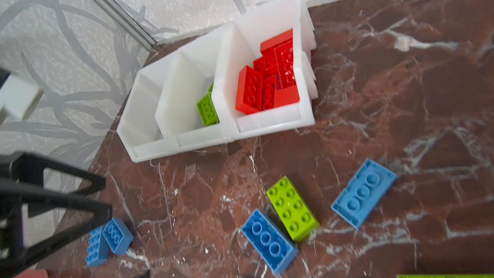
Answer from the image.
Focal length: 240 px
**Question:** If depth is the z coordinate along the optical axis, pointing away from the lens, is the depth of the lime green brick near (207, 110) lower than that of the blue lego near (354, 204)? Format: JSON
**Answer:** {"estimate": "no"}

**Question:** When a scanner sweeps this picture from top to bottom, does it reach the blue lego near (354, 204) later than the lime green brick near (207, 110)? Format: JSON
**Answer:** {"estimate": "yes"}

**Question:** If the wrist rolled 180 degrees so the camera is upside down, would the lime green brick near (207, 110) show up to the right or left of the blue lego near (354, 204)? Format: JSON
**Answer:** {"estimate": "right"}

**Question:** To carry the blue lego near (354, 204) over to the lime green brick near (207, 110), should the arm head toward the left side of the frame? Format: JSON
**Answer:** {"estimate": "yes"}

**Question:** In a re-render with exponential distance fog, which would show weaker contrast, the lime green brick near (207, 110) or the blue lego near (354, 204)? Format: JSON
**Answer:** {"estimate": "the lime green brick"}

